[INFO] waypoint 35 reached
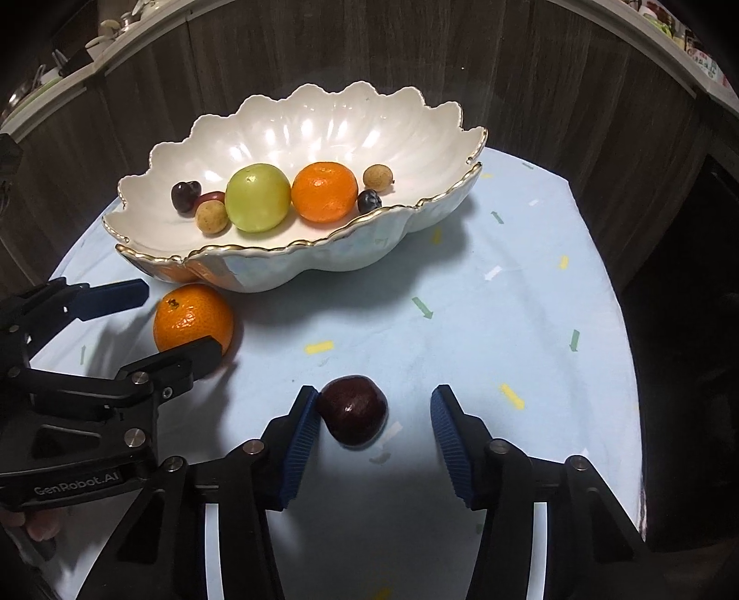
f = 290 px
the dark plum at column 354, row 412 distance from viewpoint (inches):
4.2
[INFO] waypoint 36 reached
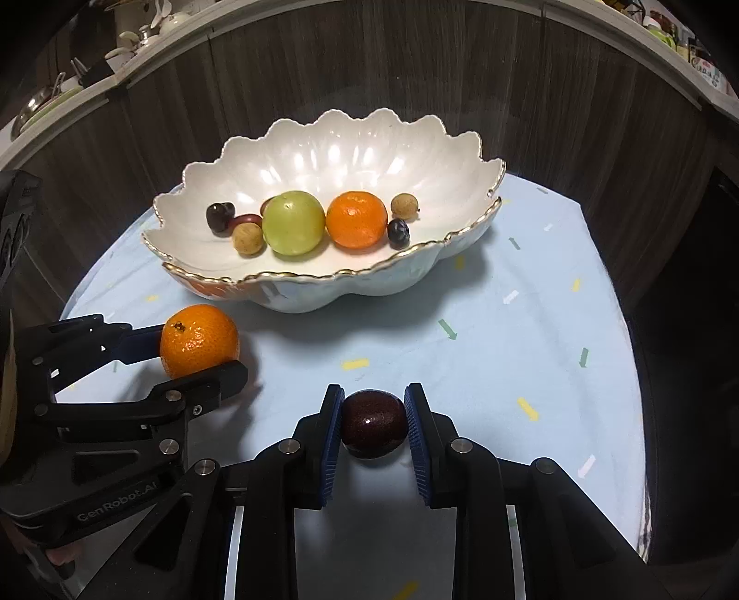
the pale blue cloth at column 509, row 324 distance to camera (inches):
6.5
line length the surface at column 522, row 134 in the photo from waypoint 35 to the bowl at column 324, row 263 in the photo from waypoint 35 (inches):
18.0
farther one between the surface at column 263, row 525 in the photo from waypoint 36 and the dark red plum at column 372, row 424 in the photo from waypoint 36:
dark red plum at column 372, row 424 in the photo from waypoint 36
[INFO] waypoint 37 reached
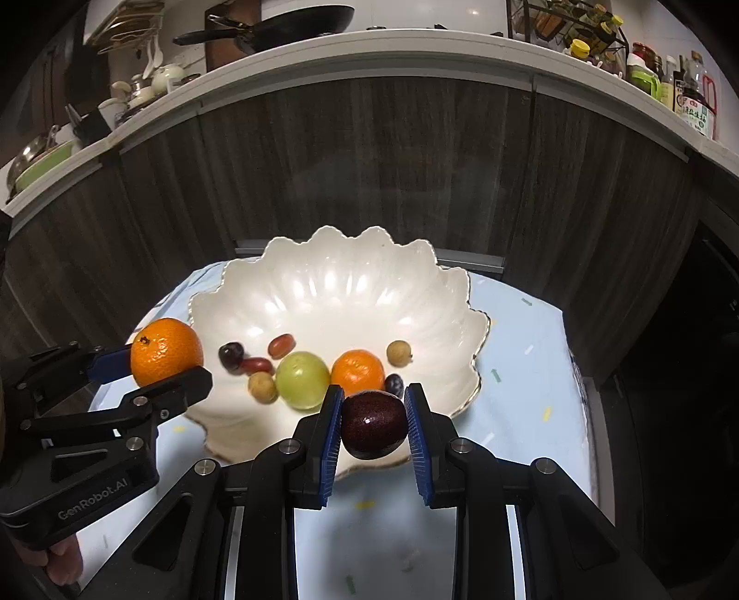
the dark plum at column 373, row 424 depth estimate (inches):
3.9
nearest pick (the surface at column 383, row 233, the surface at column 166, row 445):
surface at column 166, row 445
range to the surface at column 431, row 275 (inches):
11.4
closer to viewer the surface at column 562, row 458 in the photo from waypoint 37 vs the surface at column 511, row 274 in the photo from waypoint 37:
surface at column 562, row 458 in the photo from waypoint 37
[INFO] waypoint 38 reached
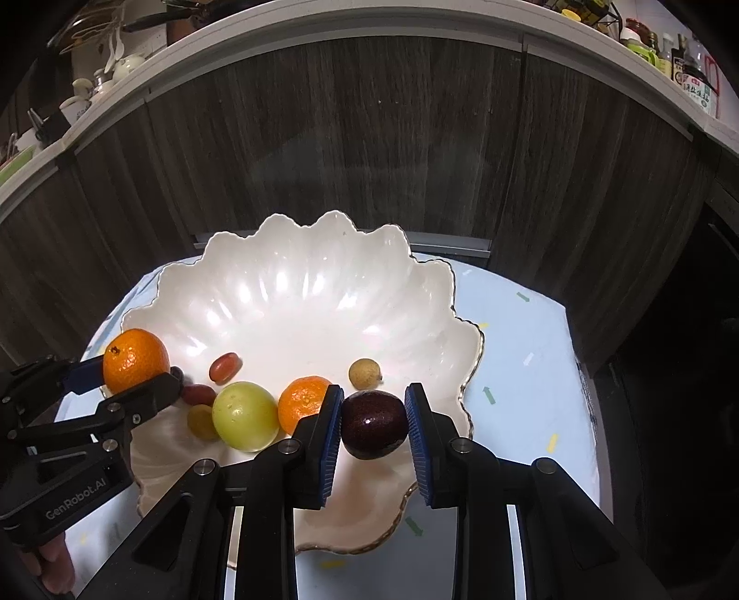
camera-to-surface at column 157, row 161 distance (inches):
14.2
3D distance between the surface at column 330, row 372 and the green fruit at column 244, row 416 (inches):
3.3
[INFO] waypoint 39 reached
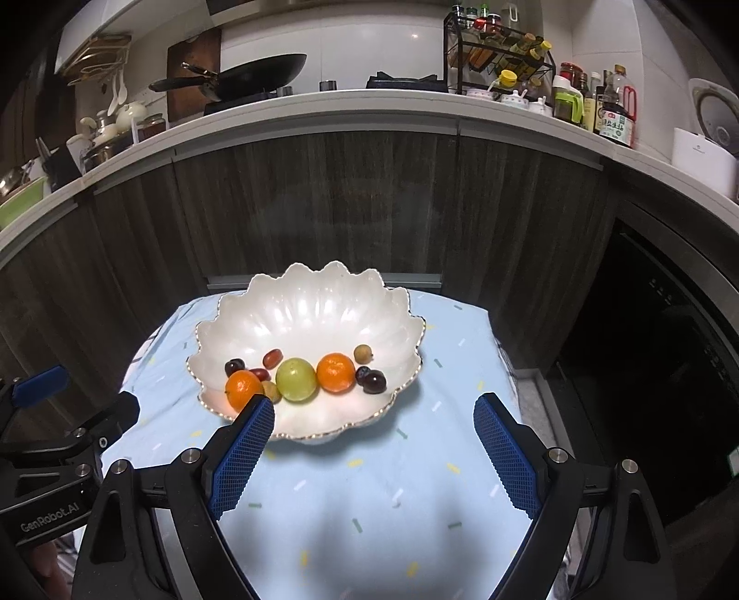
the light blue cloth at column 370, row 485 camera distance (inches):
9.7
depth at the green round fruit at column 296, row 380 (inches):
11.7
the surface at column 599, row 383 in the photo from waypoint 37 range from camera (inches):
24.1
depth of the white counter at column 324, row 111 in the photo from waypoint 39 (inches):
15.4
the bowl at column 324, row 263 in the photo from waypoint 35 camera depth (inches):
4.8
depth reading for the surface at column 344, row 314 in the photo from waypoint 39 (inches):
16.5
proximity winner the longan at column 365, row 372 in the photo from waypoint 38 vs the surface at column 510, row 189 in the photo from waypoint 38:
longan at column 365, row 372 in the photo from waypoint 38
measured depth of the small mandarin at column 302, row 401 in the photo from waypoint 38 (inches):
6.6
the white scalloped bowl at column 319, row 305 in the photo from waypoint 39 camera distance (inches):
16.8
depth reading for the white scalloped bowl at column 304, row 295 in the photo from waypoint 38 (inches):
10.6
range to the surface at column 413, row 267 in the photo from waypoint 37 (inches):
12.0
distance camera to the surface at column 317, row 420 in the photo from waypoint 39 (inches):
11.7
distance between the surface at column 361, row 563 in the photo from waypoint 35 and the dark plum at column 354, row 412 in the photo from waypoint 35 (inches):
2.7
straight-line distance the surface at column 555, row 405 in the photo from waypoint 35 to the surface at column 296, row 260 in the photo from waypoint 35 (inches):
5.5
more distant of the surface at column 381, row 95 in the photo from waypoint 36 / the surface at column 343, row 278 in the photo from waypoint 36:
surface at column 381, row 95 in the photo from waypoint 36
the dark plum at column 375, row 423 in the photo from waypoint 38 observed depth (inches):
4.0
